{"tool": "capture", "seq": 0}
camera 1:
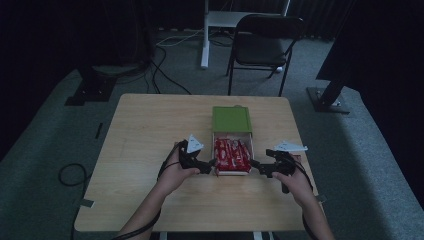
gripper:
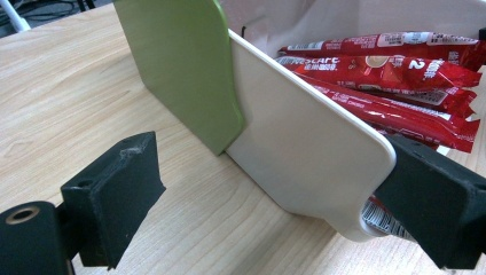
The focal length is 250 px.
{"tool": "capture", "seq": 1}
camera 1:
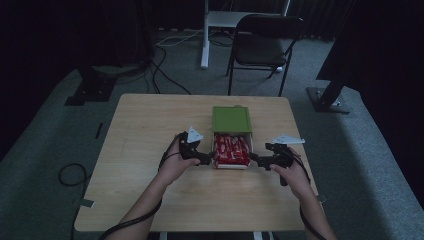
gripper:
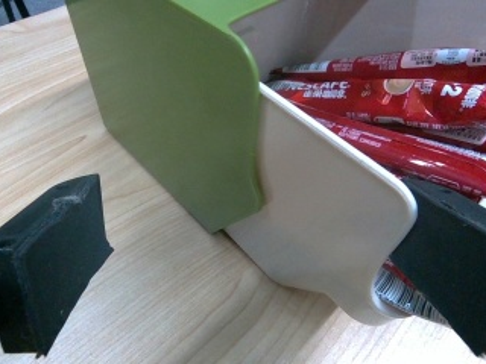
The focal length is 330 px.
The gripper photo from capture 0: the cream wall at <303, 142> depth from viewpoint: 10.3 cm
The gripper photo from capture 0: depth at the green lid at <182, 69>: 16.0 cm
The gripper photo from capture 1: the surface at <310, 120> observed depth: 8.7 cm
